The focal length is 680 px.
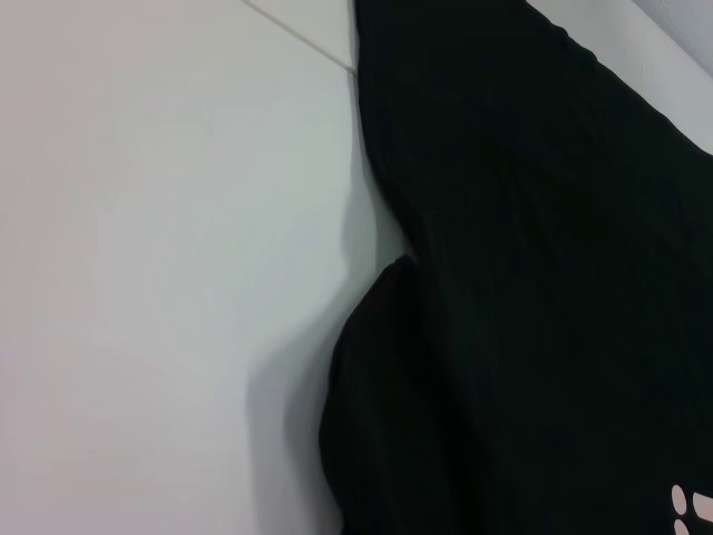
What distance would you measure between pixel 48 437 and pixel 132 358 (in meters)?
0.032

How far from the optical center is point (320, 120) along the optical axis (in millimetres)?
307

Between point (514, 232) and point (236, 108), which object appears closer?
point (236, 108)

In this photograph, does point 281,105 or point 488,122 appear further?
point 488,122

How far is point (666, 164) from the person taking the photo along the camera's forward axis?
59.9 cm

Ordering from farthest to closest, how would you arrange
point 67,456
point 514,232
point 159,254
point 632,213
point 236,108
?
point 632,213, point 514,232, point 236,108, point 159,254, point 67,456

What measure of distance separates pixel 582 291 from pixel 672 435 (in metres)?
0.087

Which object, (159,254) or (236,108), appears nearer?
(159,254)

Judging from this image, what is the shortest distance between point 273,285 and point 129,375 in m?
0.065

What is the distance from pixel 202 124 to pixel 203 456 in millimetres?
127

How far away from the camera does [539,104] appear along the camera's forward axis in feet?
1.590

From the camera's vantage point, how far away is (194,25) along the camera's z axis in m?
0.284

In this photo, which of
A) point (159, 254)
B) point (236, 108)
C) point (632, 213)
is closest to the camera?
point (159, 254)

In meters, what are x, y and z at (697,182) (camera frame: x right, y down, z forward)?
(0.322, -0.082, 0.632)

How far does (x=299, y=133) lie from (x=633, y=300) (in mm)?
246

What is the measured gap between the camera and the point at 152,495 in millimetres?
174

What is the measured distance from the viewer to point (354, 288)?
10.42 inches

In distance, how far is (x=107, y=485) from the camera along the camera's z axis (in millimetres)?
168

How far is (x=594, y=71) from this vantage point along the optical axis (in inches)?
22.98

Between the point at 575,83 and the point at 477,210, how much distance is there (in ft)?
0.811

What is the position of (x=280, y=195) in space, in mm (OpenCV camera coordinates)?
(-27, -29, 264)

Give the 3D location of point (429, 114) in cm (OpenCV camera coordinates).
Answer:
(4.4, -8.6, 37.3)

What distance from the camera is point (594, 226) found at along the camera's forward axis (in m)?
0.439
